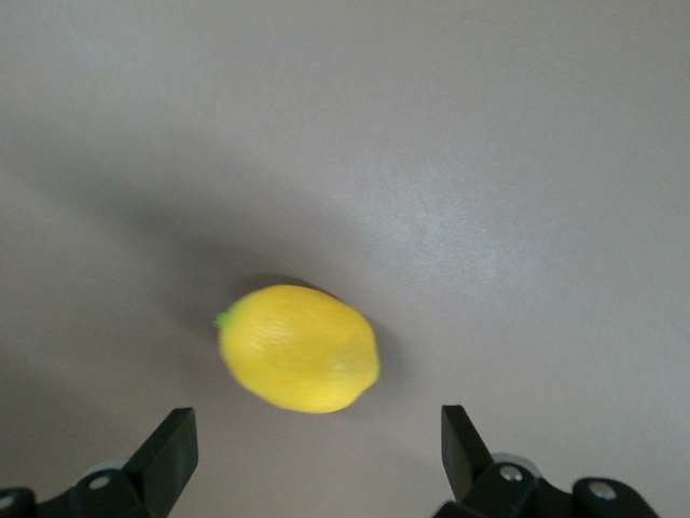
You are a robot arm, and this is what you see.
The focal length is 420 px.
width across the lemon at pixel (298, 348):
0.08 m
